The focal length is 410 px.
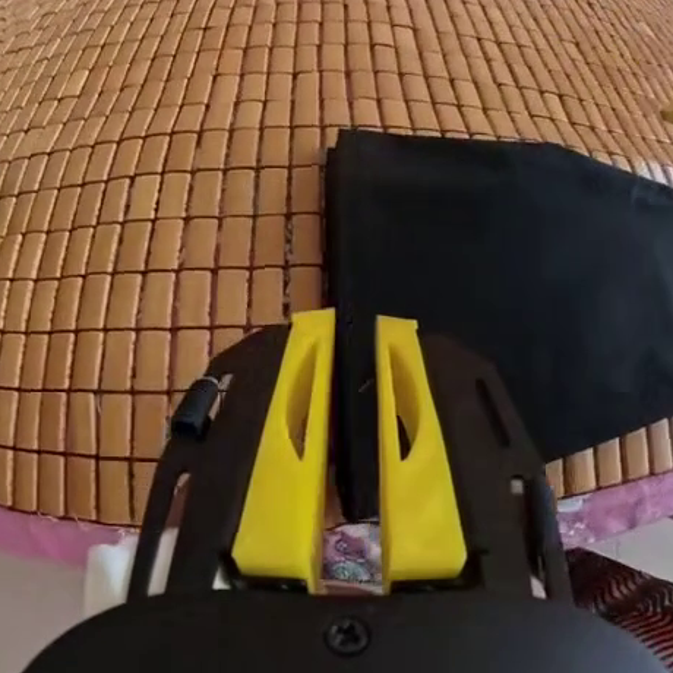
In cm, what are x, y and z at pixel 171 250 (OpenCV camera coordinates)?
(-13.0, -6.5, 30.4)

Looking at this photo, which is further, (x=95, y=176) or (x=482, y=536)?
(x=95, y=176)

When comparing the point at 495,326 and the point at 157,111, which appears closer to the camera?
the point at 495,326

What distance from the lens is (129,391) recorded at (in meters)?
0.28

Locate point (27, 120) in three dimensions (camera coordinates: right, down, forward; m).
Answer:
(-0.354, -0.234, 0.348)

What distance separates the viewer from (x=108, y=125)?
1.120 feet

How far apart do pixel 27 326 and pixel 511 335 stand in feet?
1.25

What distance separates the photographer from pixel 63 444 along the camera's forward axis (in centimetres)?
26.2

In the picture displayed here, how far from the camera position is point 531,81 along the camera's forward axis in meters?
0.38

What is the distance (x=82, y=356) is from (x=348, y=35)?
1.374 feet

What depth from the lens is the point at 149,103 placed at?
35.0cm

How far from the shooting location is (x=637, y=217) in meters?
0.32

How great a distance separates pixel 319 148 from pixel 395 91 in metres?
0.11

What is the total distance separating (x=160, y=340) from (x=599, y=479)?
1.129ft

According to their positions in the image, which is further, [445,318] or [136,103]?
[136,103]

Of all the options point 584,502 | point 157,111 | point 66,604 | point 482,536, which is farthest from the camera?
point 66,604

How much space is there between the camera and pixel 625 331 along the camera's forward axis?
0.28 metres

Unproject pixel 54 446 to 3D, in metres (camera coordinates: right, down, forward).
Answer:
(-0.209, 0.083, 0.261)

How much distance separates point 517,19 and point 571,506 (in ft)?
1.94

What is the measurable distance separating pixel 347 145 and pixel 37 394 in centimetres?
31.9

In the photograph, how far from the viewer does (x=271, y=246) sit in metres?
0.31

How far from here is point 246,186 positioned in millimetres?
321

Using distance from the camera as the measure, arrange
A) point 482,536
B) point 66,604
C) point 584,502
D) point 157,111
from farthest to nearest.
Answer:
1. point 66,604
2. point 157,111
3. point 584,502
4. point 482,536
